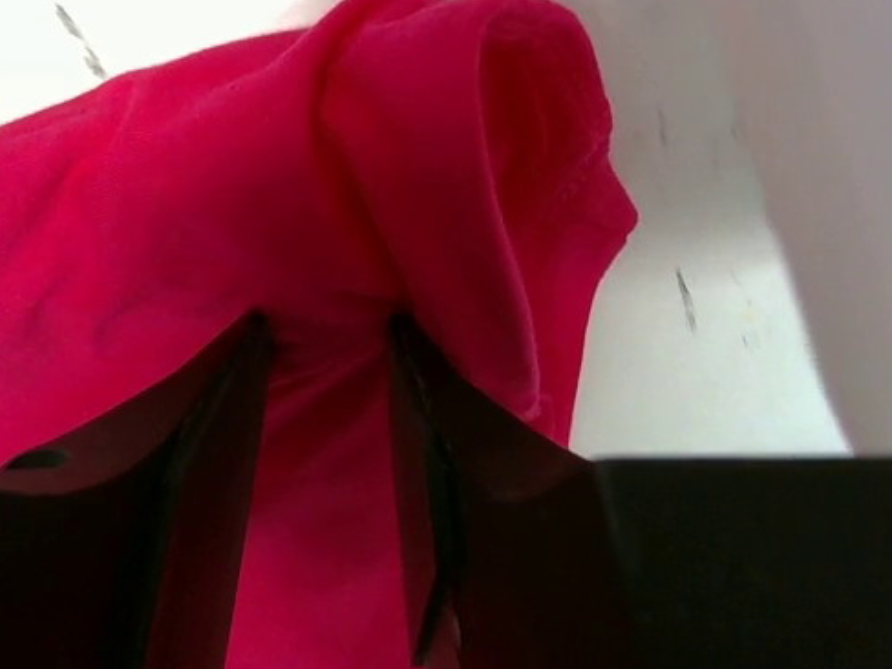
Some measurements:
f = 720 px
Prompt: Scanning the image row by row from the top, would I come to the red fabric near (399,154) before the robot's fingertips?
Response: yes

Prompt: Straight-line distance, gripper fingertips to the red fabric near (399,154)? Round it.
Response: 2 inches

